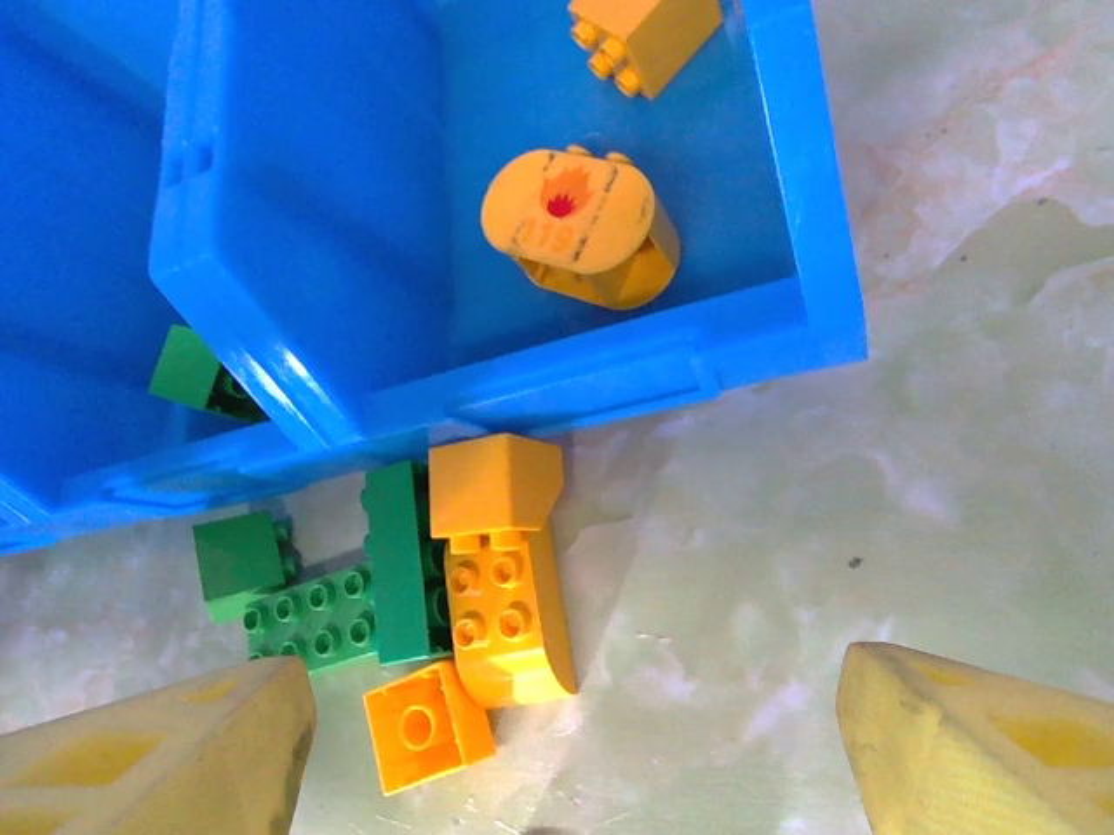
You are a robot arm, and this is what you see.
For the yellow sloped brick at (496, 487), the width is 1 in.
From the viewpoint of this photo, the bright blue three-bin plastic tray at (575, 380) is 7 in away.
